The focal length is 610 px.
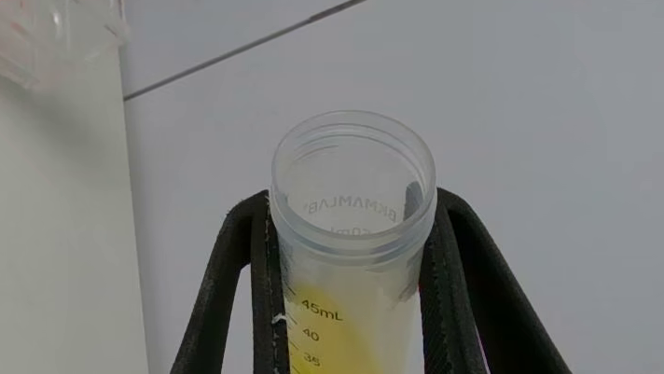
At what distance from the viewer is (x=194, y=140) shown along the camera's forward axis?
0.43m

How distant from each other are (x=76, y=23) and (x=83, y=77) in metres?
0.10

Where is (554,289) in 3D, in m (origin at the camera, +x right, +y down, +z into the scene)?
(0.117, 0.055, 0.324)

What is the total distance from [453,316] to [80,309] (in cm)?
29.0

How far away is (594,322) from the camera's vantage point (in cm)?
31.3

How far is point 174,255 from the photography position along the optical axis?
1.327 feet

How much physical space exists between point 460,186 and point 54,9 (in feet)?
0.78

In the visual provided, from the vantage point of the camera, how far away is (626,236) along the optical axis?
1.056 ft

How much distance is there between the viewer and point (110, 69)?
45.1 cm

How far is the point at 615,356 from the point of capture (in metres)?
0.30

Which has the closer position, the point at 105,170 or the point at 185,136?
the point at 105,170

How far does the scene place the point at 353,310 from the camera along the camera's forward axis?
0.11m

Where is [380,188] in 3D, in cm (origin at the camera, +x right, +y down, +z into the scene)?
(1.0, 0.1, 12.4)

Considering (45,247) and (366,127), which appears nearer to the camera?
(366,127)

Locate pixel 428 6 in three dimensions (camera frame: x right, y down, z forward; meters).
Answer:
(0.061, -0.114, 0.403)

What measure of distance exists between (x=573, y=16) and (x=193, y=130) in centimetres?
25.4

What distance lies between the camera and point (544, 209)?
1.114ft

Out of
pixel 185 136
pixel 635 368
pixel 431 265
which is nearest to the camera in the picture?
pixel 431 265

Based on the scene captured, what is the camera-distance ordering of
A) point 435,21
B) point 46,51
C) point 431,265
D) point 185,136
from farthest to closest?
1. point 185,136
2. point 435,21
3. point 46,51
4. point 431,265

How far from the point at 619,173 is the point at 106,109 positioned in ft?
1.09

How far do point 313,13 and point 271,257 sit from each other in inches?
13.58

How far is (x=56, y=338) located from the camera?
30.4 centimetres

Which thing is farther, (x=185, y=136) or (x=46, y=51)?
(x=185, y=136)
